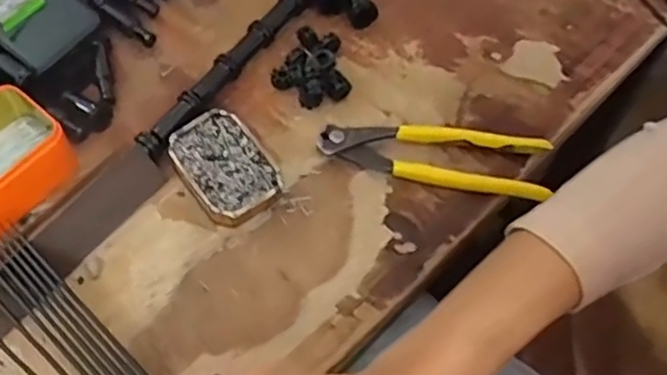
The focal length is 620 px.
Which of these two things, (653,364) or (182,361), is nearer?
(182,361)

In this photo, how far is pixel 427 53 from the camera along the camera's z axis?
52.2cm

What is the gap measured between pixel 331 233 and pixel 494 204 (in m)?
0.116

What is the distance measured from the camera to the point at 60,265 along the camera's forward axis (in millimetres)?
413

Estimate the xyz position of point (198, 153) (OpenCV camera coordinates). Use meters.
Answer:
(-0.102, -0.026, 0.456)

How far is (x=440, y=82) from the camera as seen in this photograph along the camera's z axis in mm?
510

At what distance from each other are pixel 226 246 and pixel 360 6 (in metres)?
0.233

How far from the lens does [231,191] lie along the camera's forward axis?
0.447 m

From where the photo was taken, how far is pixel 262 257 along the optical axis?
17.20 inches

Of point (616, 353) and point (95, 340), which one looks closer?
point (95, 340)

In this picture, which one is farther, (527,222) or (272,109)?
(272,109)

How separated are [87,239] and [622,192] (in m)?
0.338

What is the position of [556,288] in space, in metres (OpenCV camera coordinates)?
(0.114, 0.053, 0.352)

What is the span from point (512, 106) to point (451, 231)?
0.118 m

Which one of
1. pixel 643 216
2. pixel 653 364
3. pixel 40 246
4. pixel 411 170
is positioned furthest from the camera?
pixel 653 364

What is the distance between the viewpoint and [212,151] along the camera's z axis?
0.459 metres

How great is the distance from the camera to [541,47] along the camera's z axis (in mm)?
529

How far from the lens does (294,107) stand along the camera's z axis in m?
0.495

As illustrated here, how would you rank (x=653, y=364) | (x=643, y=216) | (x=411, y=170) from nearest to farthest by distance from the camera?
1. (x=643, y=216)
2. (x=411, y=170)
3. (x=653, y=364)

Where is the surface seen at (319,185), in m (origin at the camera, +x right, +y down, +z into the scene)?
(-0.012, -0.002, 0.468)

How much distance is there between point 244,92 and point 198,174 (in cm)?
9.2

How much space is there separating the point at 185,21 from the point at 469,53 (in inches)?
9.68

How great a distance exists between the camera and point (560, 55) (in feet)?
1.717
